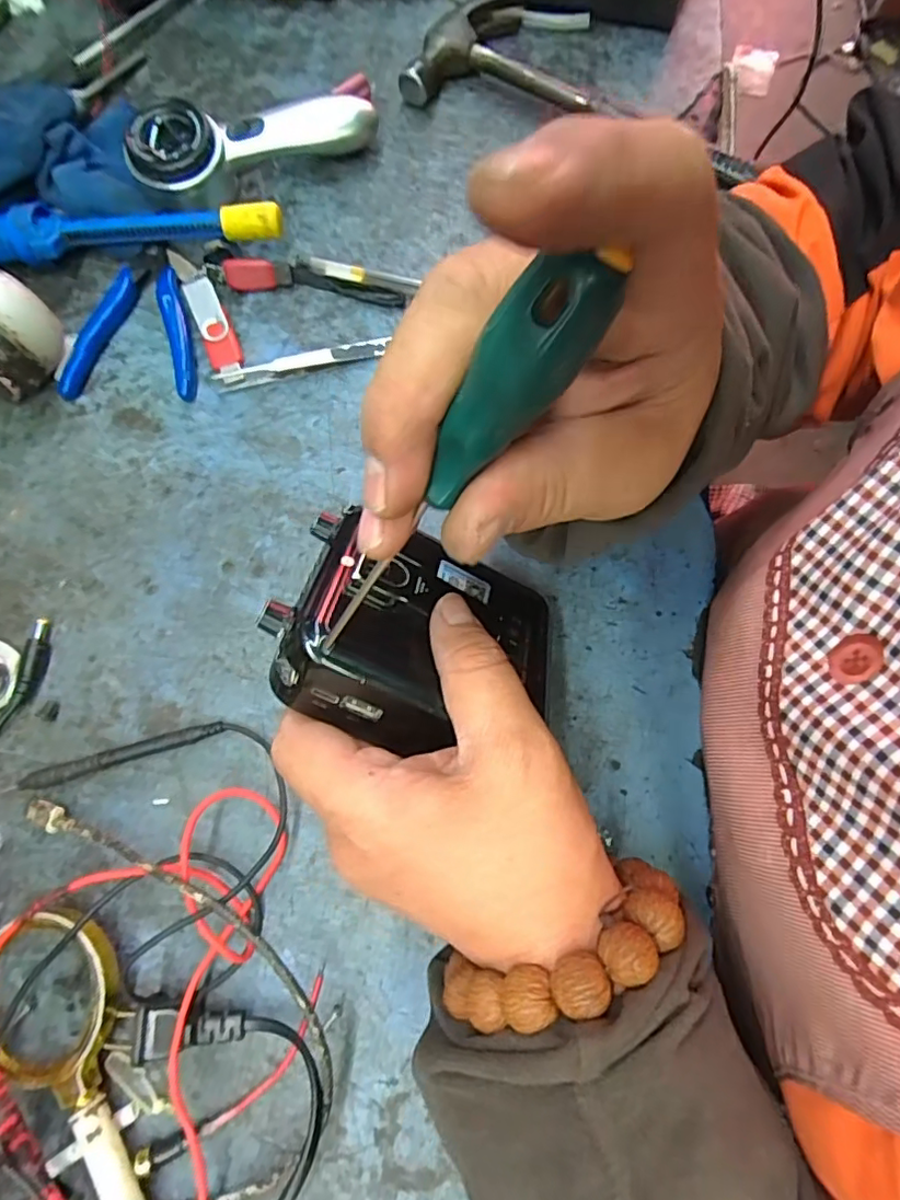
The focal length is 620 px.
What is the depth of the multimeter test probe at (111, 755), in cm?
31.2
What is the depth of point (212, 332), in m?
0.371
